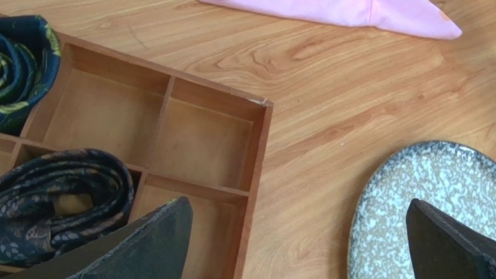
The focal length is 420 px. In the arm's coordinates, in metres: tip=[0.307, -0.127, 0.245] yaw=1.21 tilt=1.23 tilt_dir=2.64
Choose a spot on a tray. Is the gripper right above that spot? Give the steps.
Tray: pixel (179, 125)
Spot straight below the gripper: (199, 260)
Gap right in the picture: about -0.028 m
Gap up in the picture: about 0.118 m
Picture right, in the arm's axes = (cos(yaw), sin(yaw)) = (cos(1.21), sin(1.21)) = (0.353, 0.936)
Picture up, in the arm's axes = (-sin(yaw), cos(yaw)) = (-0.936, 0.353)
Move = gap right * picture right + gap up * picture up = -0.028 * (0.353, 0.936) + 0.118 * (-0.936, 0.353) = (-0.120, 0.015) m
Target = tip + move = (0.307, -0.127) + (-0.120, 0.015) = (0.187, -0.112) m
Distance to move = sqrt((-0.120)^2 + 0.015^2) = 0.121 m
Lined up (within 0.02 m)? 0.121 >= 0.02, so no
